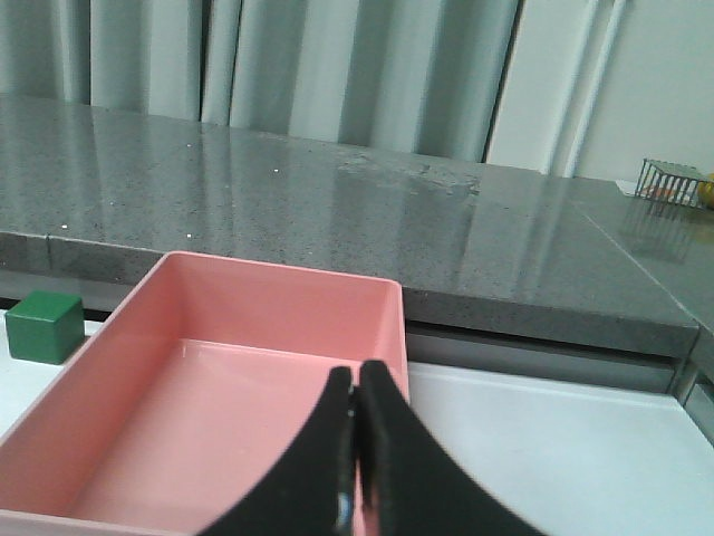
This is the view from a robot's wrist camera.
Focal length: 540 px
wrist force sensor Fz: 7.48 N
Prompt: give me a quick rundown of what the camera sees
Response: An open pink bin sits on a white surface with a green block to its left. Behind it is a raised dark grey stone-like counter with a small black wire basket at the far right, and pale curtain-like panels at the back. Dark gripper fingers stick up from the bottom edge.

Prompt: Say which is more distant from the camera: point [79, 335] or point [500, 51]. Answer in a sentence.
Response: Between point [79, 335] and point [500, 51], the object deeper in the scene is point [500, 51].

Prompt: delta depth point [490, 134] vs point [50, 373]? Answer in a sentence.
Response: In this image, point [490, 134] is behind point [50, 373] by roughly 65.7 cm.

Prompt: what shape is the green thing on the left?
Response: Boxy, like a block

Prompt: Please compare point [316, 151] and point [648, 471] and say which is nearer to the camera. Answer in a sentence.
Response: Between point [316, 151] and point [648, 471], the one more in the foreground is point [648, 471].

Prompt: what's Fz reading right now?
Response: 7.48 N

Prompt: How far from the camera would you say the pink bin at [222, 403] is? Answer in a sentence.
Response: The distance between the lens and the pink bin at [222, 403] is 50.6 cm.

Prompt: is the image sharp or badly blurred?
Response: Fairly sharp overall

